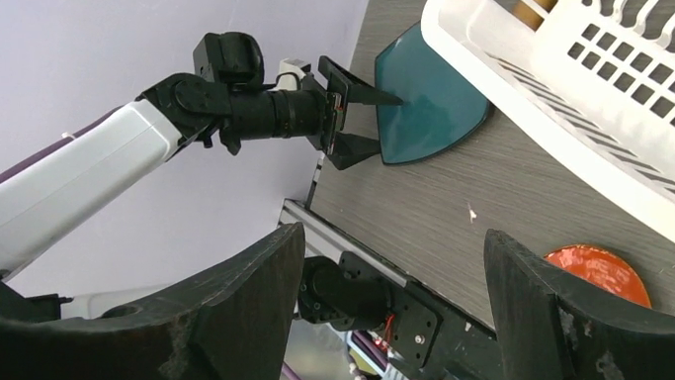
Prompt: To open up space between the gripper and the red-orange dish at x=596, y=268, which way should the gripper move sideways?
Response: left

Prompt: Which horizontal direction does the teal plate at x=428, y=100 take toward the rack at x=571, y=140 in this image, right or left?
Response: right

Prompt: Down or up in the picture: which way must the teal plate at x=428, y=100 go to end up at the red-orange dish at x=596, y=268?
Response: down

